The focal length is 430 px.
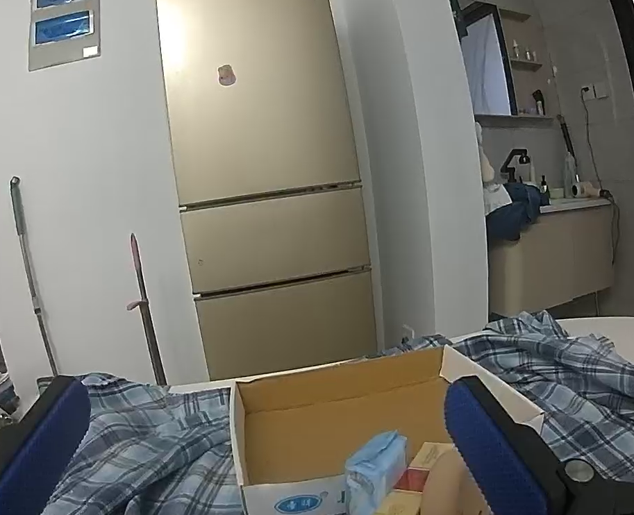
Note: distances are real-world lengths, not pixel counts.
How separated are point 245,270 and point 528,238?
1.039m

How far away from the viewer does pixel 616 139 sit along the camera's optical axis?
1.680 m

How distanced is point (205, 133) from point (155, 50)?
0.709m

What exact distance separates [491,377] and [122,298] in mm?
1520

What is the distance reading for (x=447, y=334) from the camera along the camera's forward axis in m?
1.468

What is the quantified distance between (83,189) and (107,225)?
0.585ft

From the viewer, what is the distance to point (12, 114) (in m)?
1.353

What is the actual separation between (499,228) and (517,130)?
79.4 cm

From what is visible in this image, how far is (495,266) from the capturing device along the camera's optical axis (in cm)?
154.8

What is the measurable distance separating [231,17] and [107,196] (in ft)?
2.805

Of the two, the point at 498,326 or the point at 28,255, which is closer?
the point at 498,326

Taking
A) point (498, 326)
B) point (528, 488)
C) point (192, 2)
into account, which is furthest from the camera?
point (192, 2)

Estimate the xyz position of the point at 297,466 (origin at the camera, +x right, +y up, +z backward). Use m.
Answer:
(-0.013, -0.176, -0.330)

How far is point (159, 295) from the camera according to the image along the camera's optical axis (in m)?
1.601

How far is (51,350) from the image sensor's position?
150.6 cm

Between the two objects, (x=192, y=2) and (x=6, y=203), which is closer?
(x=192, y=2)

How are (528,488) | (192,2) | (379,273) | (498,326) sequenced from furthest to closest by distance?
1. (379,273)
2. (192,2)
3. (498,326)
4. (528,488)

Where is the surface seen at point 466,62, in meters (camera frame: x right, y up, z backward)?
(0.812, 1.011, -1.986)

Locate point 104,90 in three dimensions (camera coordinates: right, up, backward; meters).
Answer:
(-0.829, 0.670, -1.450)

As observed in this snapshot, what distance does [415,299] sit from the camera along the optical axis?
61.74 inches

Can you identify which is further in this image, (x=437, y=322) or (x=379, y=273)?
(x=379, y=273)

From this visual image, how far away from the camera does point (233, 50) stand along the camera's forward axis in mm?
1090

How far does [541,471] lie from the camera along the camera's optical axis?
0.223 ft
